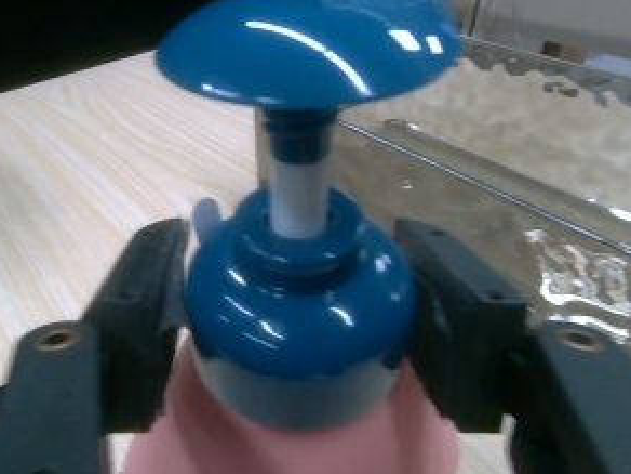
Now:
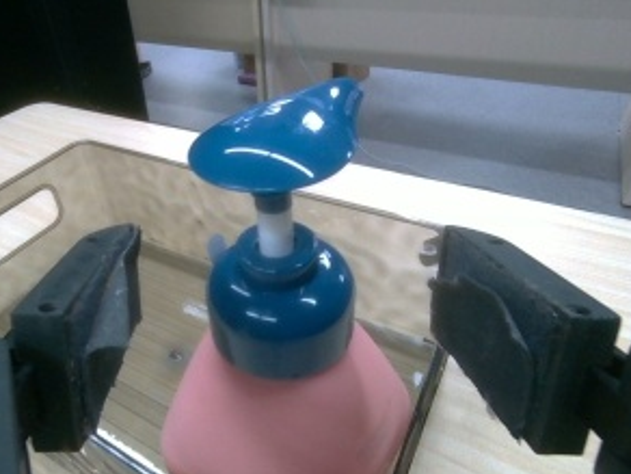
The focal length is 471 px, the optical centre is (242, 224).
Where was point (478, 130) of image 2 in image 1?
out of view
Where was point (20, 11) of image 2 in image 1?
out of view
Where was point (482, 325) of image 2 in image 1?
on the gripper
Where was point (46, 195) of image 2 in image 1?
hidden
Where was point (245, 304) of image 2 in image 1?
moved
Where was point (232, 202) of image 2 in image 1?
[574, 103]
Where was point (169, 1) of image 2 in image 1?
out of view
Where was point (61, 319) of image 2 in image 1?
on the gripper
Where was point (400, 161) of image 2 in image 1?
hidden
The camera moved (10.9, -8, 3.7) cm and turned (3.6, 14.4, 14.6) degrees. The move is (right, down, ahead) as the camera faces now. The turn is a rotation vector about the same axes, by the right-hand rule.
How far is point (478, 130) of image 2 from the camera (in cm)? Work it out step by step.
In image 1: out of view, so can't triangulate
Depth ≈ 188.6 cm
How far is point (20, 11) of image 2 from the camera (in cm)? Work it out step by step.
In image 1: out of view, so can't triangulate
Depth ≈ 117.3 cm
